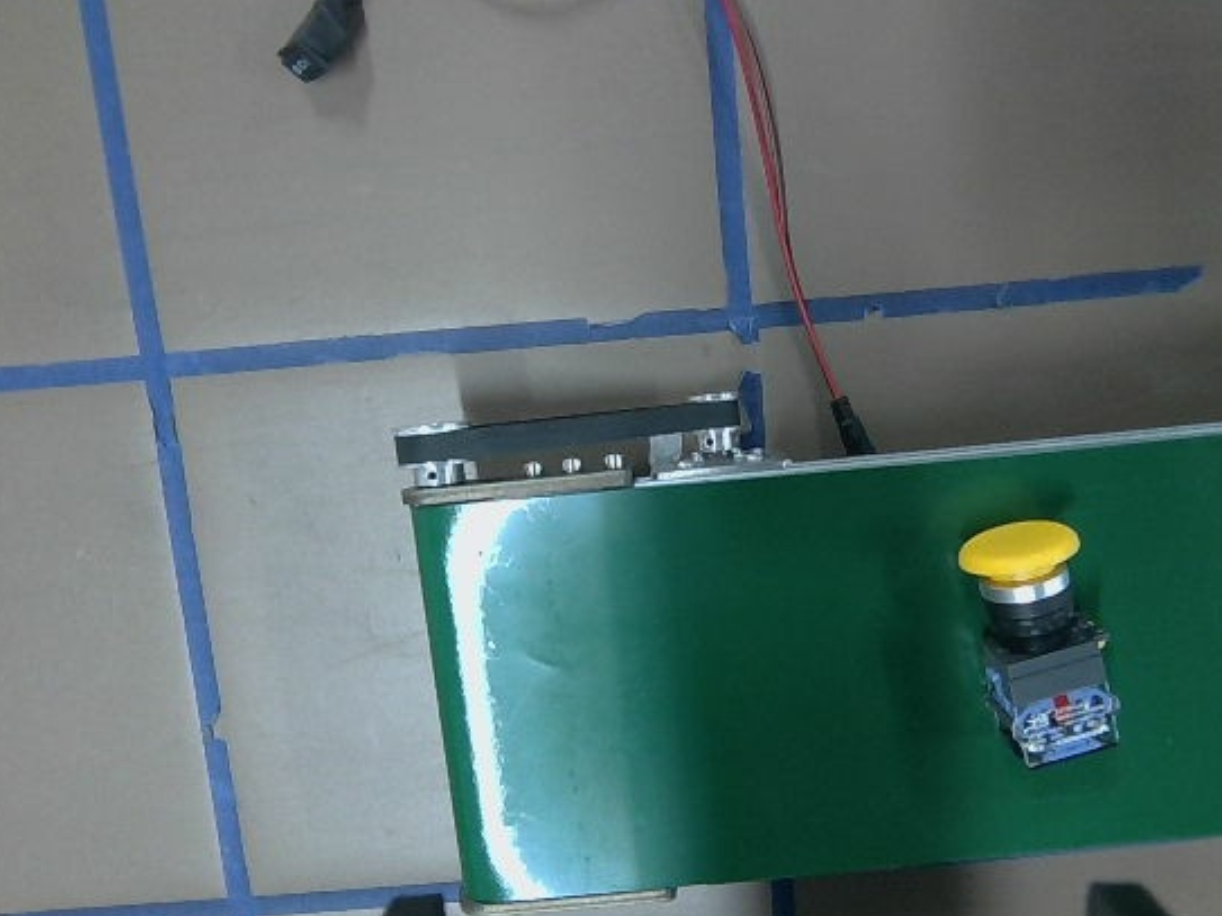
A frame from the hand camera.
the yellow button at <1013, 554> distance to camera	344 mm
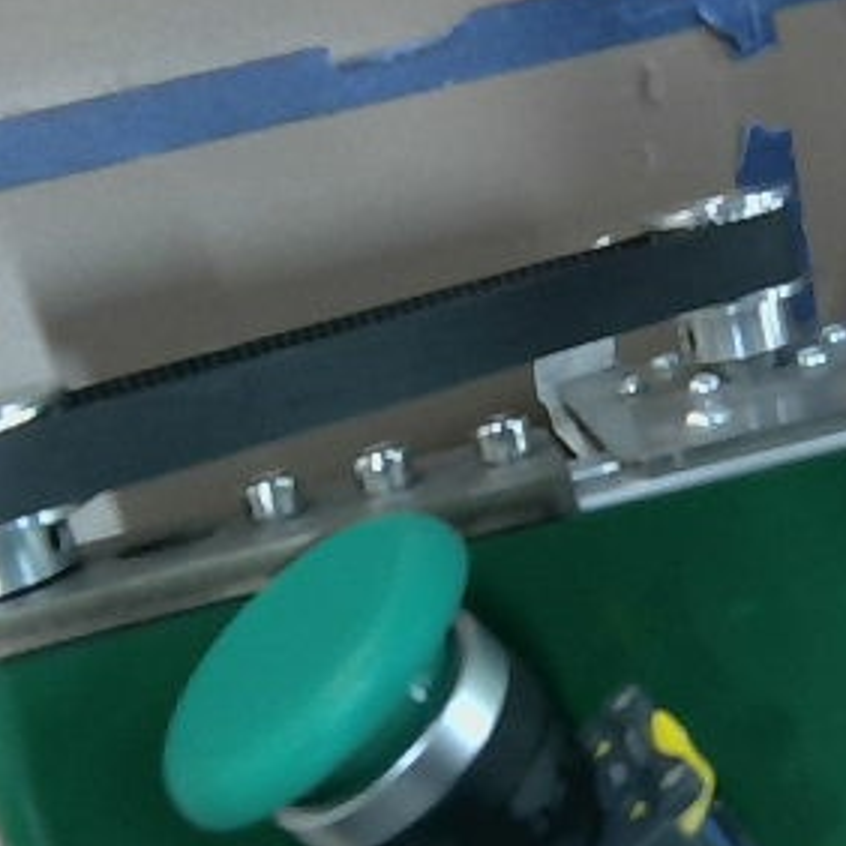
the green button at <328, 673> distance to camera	138 mm
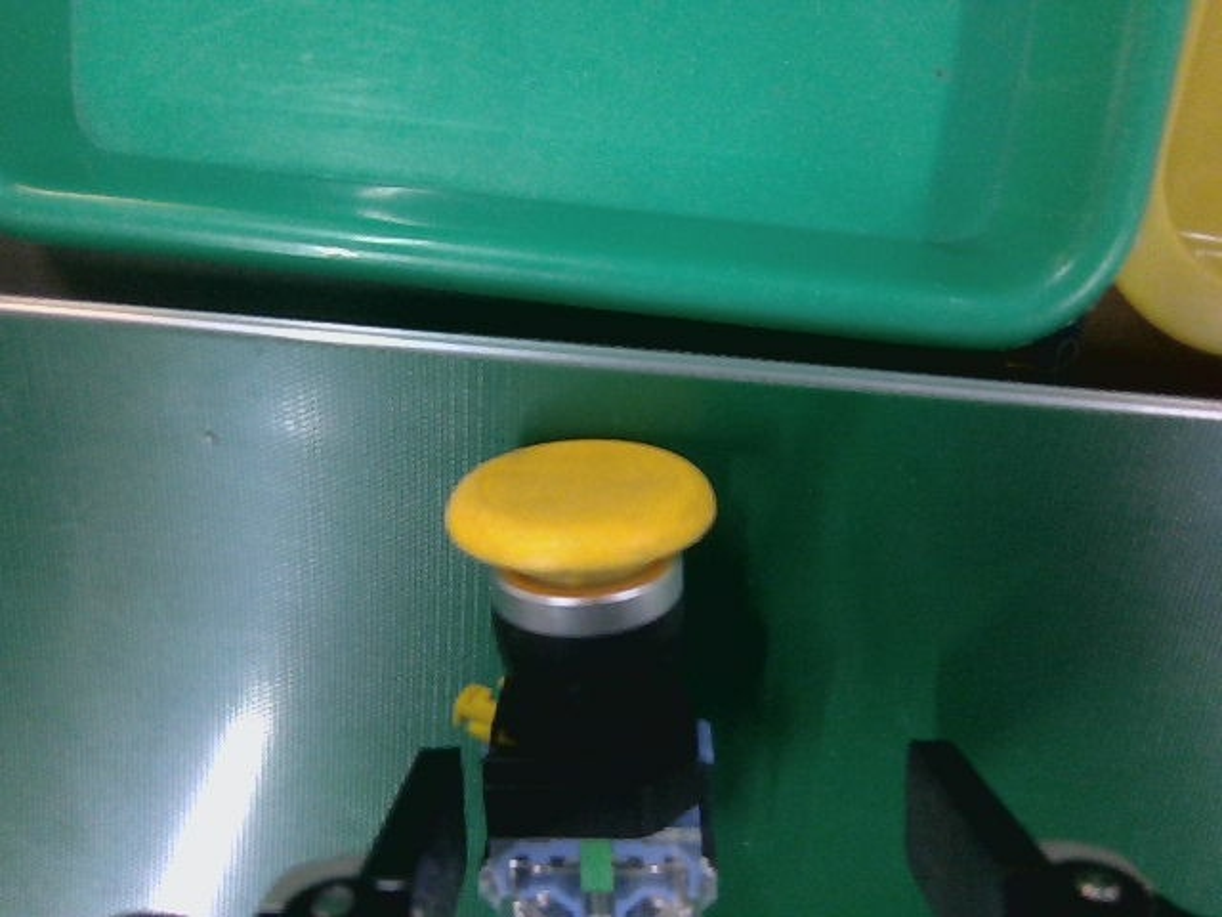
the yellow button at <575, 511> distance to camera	131 mm
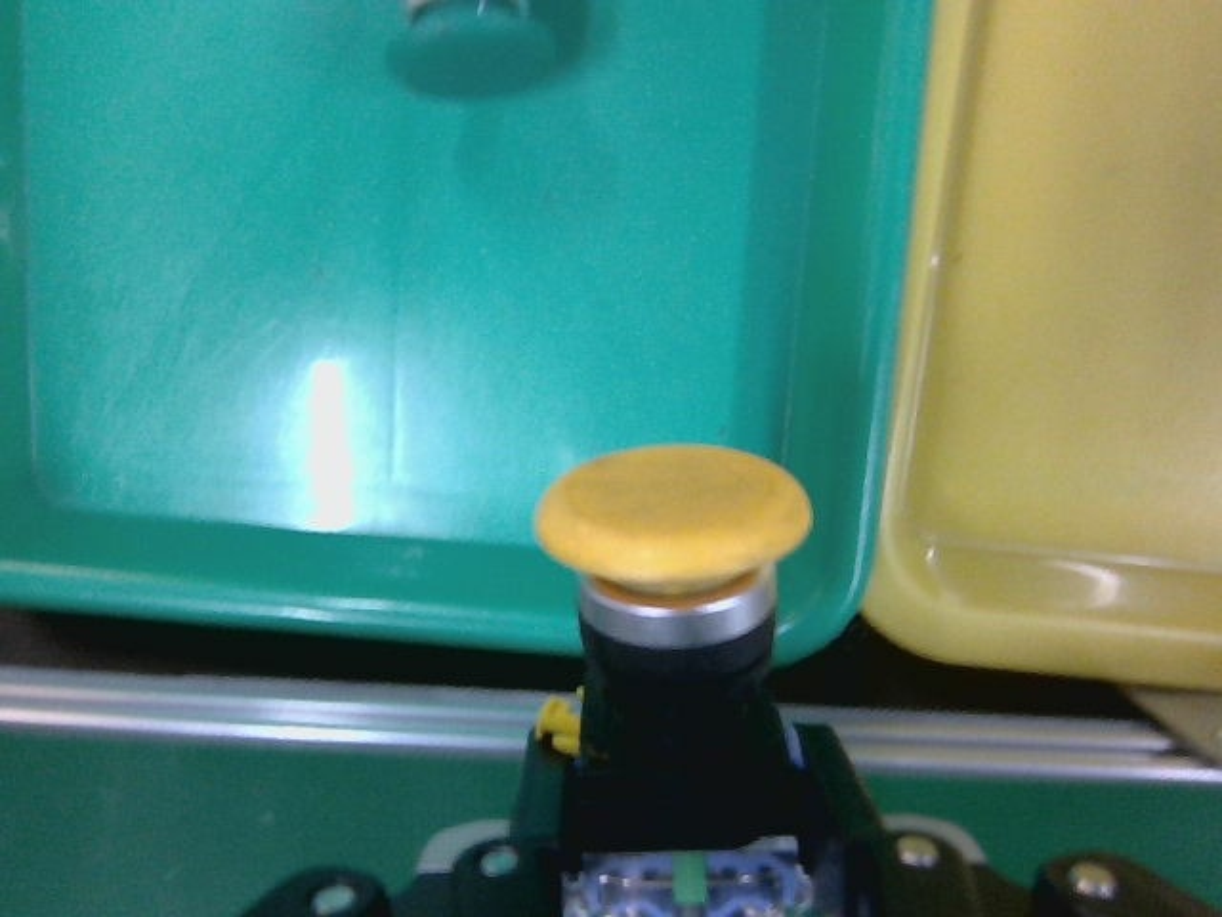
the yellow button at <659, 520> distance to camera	131 mm
